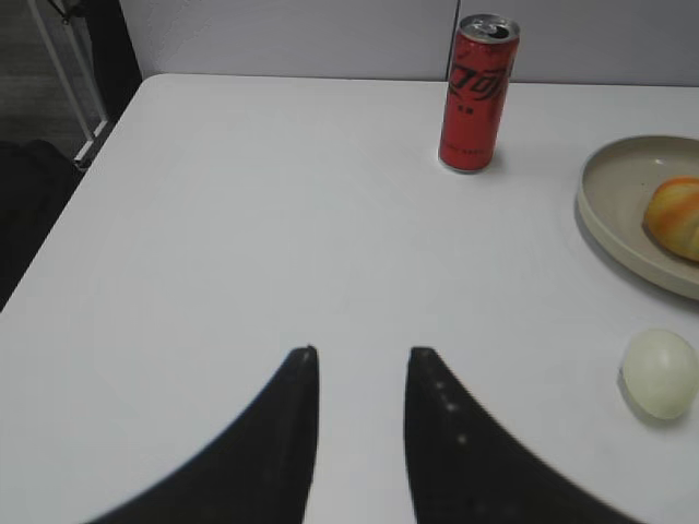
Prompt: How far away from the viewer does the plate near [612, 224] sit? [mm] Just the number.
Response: 462

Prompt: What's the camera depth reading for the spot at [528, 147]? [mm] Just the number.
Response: 551

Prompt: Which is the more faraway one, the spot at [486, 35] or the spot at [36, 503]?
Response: spot at [486, 35]

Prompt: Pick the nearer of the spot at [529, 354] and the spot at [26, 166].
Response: spot at [529, 354]

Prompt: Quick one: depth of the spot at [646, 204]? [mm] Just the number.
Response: 479

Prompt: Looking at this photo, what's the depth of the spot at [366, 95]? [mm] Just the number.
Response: 633

